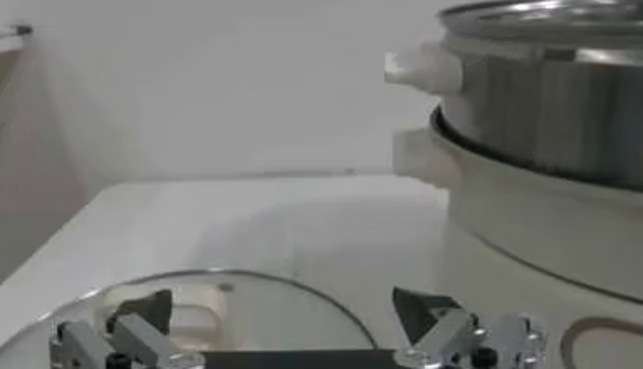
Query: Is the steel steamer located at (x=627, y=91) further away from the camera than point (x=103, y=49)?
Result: nope
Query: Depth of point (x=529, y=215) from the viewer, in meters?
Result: about 0.306 meters
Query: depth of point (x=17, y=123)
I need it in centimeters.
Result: about 74.0 centimeters
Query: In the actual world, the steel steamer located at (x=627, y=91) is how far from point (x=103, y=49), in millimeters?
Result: about 630 millimeters
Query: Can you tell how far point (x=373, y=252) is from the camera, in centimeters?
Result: about 54.1 centimeters
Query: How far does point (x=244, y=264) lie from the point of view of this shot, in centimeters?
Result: about 52.8 centimeters
